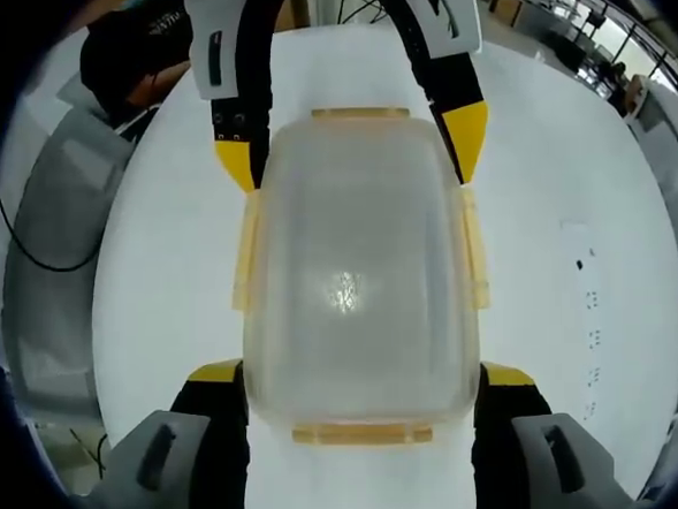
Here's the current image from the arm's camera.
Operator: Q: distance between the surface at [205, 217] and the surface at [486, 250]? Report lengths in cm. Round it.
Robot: 25
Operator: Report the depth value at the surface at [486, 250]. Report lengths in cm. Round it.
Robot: 17
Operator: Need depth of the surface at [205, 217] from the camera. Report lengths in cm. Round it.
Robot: 20
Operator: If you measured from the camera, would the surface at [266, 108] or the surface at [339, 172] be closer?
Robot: surface at [266, 108]
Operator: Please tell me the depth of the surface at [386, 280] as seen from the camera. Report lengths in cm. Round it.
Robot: 12
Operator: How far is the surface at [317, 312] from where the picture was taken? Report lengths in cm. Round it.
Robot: 11
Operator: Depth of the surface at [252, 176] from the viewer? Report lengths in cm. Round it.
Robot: 12
